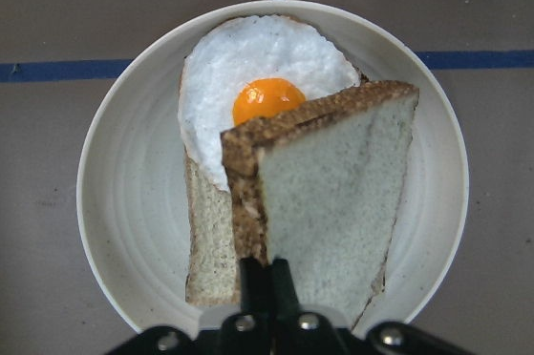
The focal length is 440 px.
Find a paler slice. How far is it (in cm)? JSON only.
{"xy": [209, 261], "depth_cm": 23.5}
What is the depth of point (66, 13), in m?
0.230
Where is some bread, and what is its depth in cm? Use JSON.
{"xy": [334, 183], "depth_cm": 15.2}
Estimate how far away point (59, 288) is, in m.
0.254
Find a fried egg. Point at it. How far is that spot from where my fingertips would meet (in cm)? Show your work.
Where the fingertips would meet: at (262, 285), depth: about 16.0 cm
Fried egg: at (257, 84), depth: about 21.0 cm
Forward = object depth - fingertip depth = 21.0 - 16.0 = 5.0 cm
Right of the fingertips: about 0.1 cm
Down from the fingertips: about -7.7 cm
Distance = sqrt(forward^2 + right^2 + down^2) = sqrt(5.0^2 + 0.1^2 + (-7.7)^2) = 9.2 cm
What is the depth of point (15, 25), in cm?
23.0
